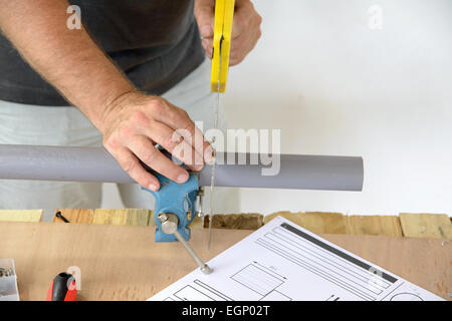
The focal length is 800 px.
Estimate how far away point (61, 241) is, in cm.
107.0
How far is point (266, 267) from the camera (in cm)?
101.9
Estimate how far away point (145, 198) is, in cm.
139.4
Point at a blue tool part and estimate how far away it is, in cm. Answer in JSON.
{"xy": [175, 205], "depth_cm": 101.3}
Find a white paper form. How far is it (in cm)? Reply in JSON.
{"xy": [290, 273], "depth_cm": 101.2}
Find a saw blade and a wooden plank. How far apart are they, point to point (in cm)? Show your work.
Saw blade: pixel (215, 159), depth ≈ 102.3 cm
Wooden plank: pixel (314, 221), depth ≈ 111.4 cm
Gap across the image ≈ 16.2 cm
Depth gap = 111.4 − 102.3 = 9.1 cm
Total distance = √(gap across the image² + depth gap²) = √(16.2² + 9.1²) = 18.6 cm
